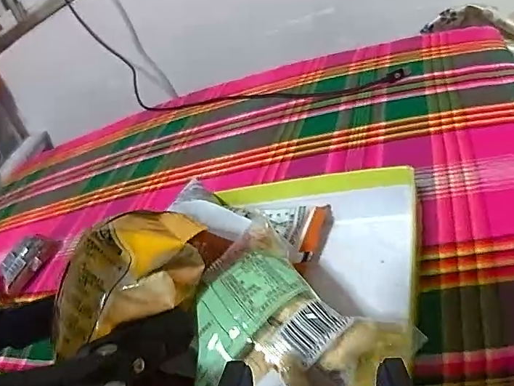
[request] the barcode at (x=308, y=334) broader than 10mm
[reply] Yes.
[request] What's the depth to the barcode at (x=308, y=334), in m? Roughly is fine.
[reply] 0.16m from the camera.
